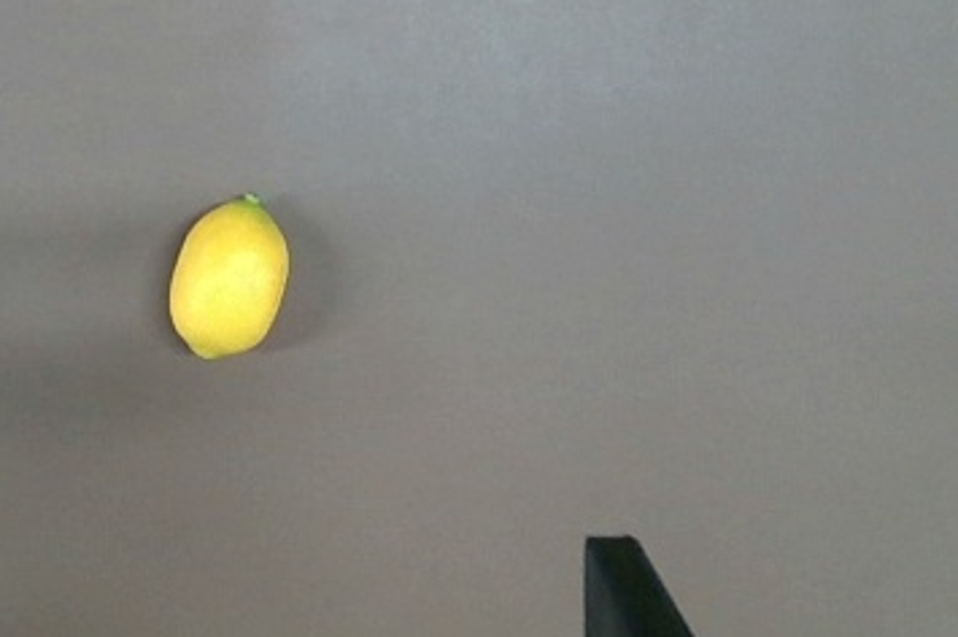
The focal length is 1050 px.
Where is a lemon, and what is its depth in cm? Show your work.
Location: (230, 265)
Edge pixels: (229, 201), (229, 354)
Size in pixels = 354 − 201 = 153 px
Actual size ≈ 8.4 cm
Depth = focal length × actual size ÷ size in pixels = 1050 × 8.4 ÷ 153 = 57.6 cm
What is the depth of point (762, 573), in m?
0.639
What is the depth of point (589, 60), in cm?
61.3
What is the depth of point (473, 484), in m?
0.631
